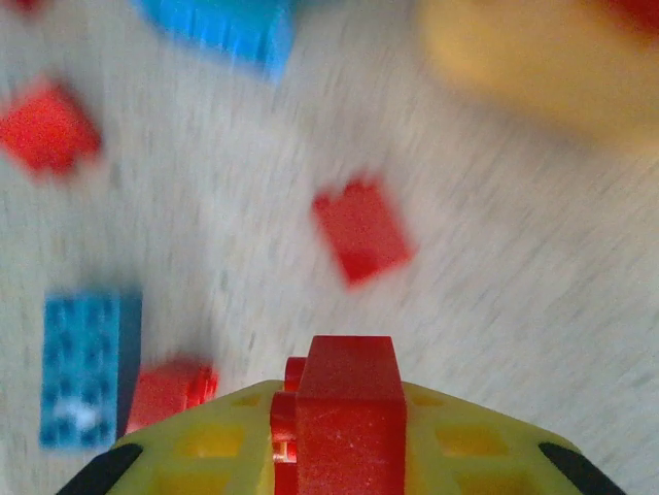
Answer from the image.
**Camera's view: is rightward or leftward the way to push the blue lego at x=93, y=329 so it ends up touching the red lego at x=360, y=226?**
rightward

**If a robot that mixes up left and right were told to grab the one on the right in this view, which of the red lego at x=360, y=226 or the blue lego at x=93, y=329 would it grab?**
the blue lego

